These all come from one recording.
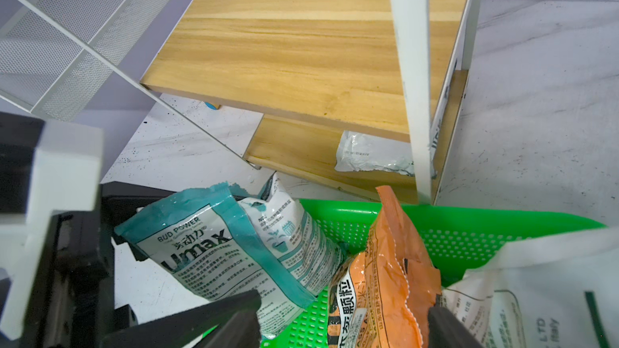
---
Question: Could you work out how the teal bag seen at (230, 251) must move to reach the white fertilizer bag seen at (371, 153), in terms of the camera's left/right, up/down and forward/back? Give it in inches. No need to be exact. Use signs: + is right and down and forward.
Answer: [+5, -3, +4]

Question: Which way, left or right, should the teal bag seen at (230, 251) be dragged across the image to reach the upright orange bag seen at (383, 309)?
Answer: right

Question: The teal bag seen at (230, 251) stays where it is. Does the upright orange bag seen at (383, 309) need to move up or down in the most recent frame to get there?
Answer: up

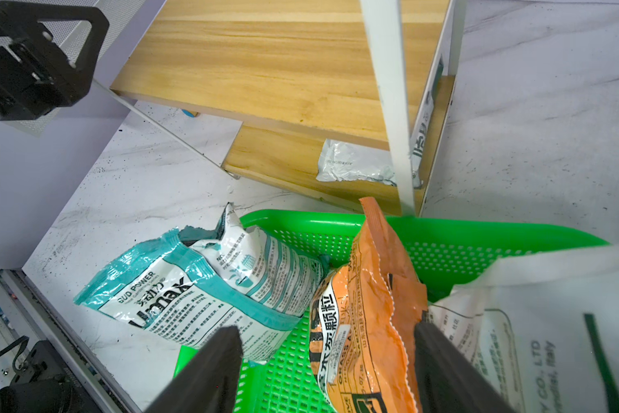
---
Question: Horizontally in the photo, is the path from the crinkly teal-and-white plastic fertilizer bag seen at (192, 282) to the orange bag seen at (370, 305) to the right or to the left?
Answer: right

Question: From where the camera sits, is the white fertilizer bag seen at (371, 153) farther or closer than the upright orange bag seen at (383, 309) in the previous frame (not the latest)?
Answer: farther

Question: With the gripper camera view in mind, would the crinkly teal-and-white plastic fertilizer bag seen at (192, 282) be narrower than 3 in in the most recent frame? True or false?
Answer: False.

